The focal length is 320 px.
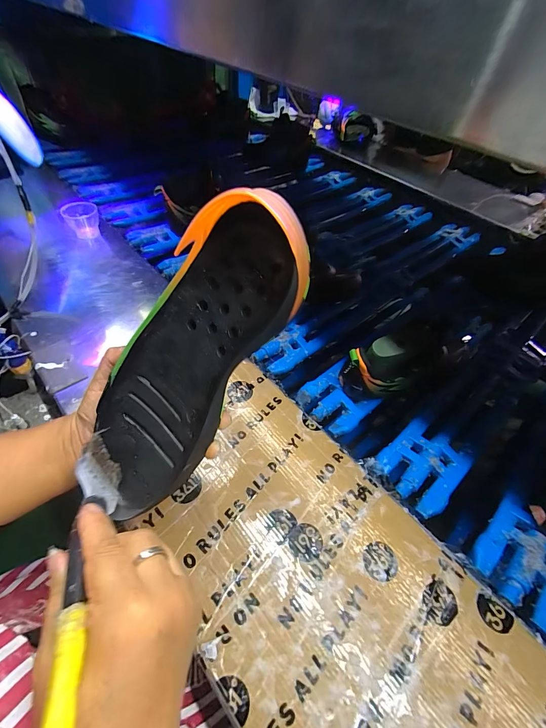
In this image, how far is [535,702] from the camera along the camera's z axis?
26.2 cm

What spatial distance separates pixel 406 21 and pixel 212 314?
21.8 cm

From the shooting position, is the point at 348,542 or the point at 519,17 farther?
the point at 348,542

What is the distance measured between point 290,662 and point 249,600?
0.181 ft

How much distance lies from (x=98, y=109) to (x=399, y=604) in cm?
150.8

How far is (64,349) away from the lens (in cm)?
45.9

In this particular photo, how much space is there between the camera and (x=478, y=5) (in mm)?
177

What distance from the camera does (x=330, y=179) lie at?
3.423 feet

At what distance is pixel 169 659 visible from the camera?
15.1 centimetres

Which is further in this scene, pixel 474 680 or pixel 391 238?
pixel 391 238

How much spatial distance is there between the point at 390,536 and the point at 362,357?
0.207 metres

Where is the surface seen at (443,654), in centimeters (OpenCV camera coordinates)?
(14.8, 25.1, 27.8)

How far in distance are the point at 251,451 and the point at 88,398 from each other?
0.189m

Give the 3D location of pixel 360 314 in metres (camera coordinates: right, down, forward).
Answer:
(0.176, -0.099, 0.644)

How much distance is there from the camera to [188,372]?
244 millimetres

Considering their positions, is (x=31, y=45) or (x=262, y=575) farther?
(x=31, y=45)

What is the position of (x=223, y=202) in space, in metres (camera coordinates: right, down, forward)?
(-0.028, -0.090, 0.179)

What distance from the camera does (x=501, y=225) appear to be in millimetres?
871

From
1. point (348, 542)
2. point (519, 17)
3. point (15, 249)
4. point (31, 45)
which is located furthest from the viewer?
point (31, 45)

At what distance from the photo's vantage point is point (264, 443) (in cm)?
39.0

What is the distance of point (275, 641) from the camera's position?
10.82 inches

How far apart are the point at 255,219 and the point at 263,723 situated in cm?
36.7

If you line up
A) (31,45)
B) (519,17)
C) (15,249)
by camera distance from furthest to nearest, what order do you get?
1. (31,45)
2. (15,249)
3. (519,17)
